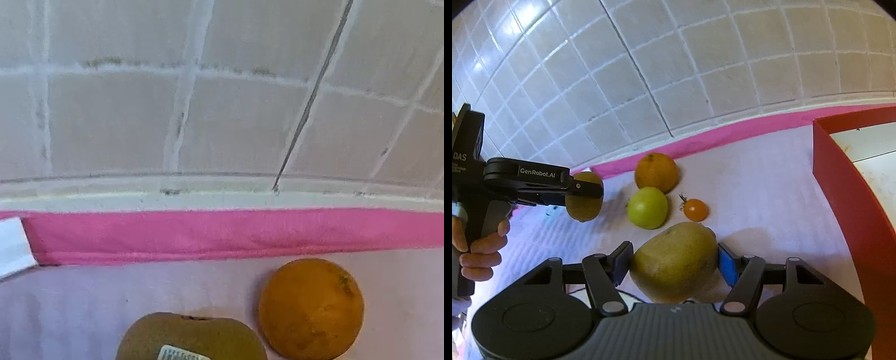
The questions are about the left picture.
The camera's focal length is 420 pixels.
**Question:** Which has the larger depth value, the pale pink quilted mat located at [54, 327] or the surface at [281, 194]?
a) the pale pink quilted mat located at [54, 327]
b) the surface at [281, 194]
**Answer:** b

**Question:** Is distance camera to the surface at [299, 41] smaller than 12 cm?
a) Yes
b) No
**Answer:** b

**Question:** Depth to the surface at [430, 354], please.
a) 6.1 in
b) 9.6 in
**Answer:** b

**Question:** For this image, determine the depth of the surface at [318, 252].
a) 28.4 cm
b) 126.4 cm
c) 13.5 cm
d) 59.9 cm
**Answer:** a

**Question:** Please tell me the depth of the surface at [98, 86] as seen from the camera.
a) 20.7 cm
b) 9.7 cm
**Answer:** a

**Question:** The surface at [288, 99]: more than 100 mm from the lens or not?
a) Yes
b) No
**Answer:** a

